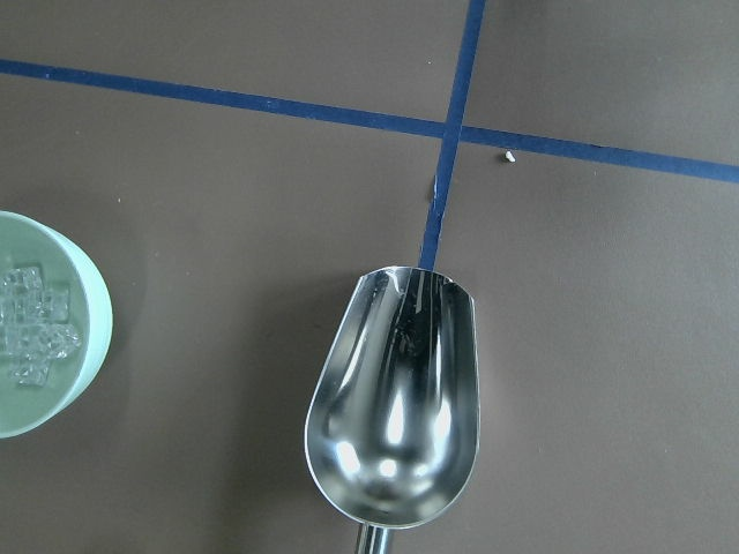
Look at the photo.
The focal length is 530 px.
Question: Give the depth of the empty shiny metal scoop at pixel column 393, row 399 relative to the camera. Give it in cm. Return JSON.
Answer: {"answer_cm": 31.2}

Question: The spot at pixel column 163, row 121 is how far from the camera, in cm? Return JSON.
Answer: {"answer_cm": 36.4}

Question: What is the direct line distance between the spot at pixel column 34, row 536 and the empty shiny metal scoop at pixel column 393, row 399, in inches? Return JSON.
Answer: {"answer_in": 10.8}

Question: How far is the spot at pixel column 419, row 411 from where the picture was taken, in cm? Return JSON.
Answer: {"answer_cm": 31.1}

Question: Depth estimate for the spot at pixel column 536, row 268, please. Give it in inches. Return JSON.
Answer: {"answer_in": 13.0}

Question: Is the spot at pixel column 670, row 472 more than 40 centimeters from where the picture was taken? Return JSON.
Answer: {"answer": false}

